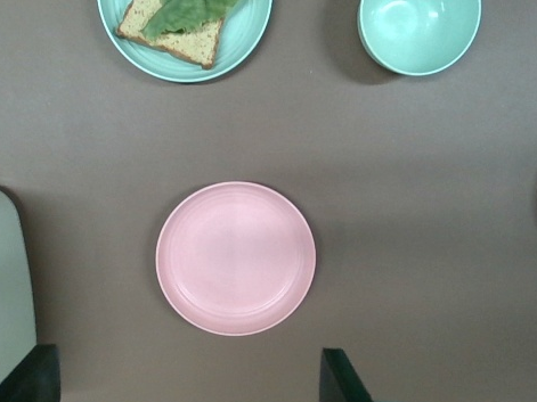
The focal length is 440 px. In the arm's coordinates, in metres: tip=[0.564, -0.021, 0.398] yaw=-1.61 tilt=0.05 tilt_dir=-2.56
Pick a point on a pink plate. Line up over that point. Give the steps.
Pink plate: pixel (236, 254)
Where the gripper would land: (202, 215)
Offset right in the picture ≈ 0.042 m
Offset up in the picture ≈ -0.052 m
Picture right, in the arm's axes = (cos(yaw), sin(yaw)) = (cos(-1.61), sin(-1.61)) = (-0.039, -0.999)
Picture up, in the arm's axes = (-sin(yaw), cos(yaw)) = (0.999, -0.039)
Move = offset right * picture right + offset up * picture up = 0.042 * (-0.039, -0.999) + (-0.052) * (0.999, -0.039) = (-0.054, -0.040) m
Target = tip + move = (0.564, -0.021) + (-0.054, -0.040) = (0.510, -0.061) m
Length of the move = sqrt((-0.054)^2 + (-0.040)^2) = 0.067 m
Lined up to begin with (within 0.02 m)? 0.067 >= 0.02, so no
